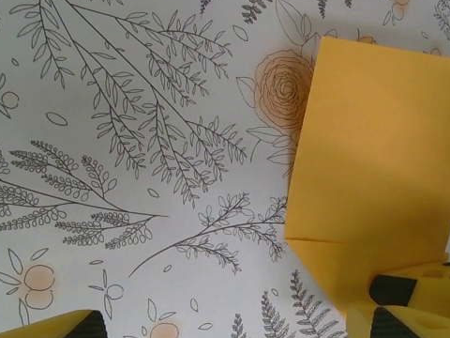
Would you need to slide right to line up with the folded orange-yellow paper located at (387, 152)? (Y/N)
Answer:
Y
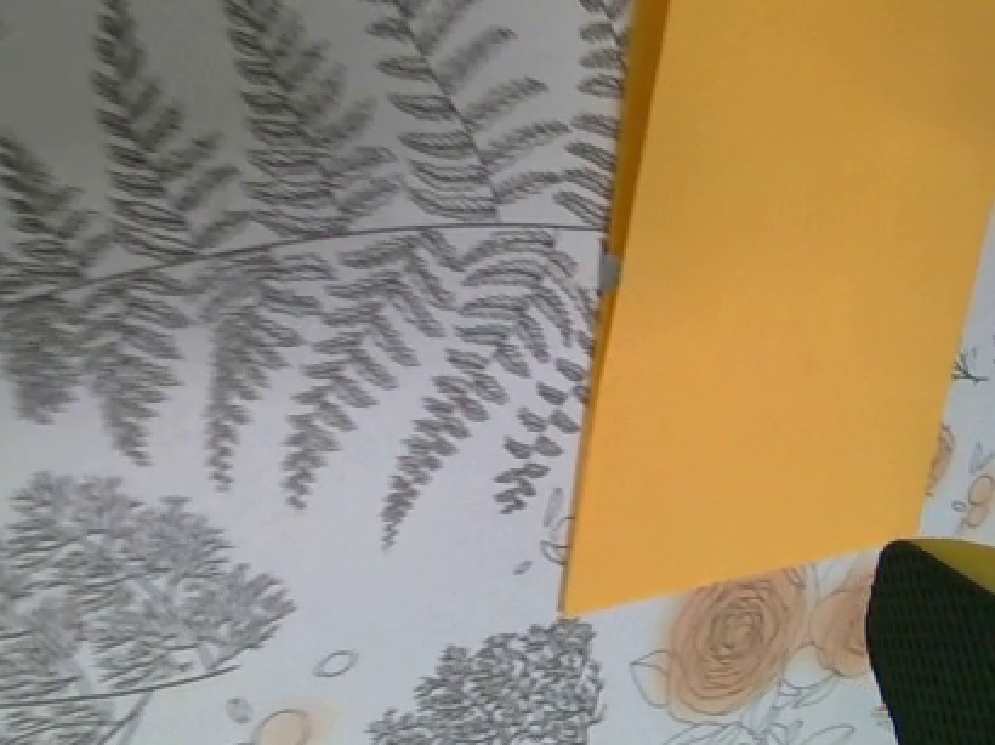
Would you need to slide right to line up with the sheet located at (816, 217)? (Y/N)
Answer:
Y
